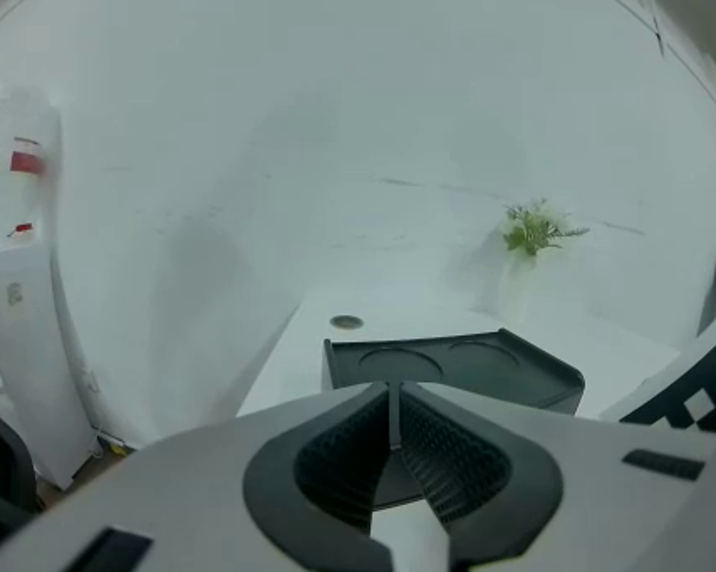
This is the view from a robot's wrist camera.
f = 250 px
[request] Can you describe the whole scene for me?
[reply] A gripper with dark, textured fingers points toward a white table set against a pale wall. On the table are a dark tray with round recesses and a light vase holding leafy greenery and white flowers. A tall white cabinet stands off to the left with some white and red items on it.
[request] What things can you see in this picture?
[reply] A white table, a dark tray with round recesses, a vase of greenery and flowers, a white cabinet with red-marked items on it, and the gripper in front.
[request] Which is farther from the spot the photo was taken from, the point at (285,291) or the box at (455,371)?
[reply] Of the point at (285,291) and the box at (455,371), the one with the larger depth is the point at (285,291).
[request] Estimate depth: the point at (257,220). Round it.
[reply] The depth at the point at (257,220) is 56 centimetres.
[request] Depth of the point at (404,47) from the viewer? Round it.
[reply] The camera sees the point at (404,47) at a depth of 45 centimetres.
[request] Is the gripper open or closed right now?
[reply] The fingertips look nearly closed.
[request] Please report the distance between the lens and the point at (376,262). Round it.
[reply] The point at (376,262) lies at roughly 58 centimetres from the camera.
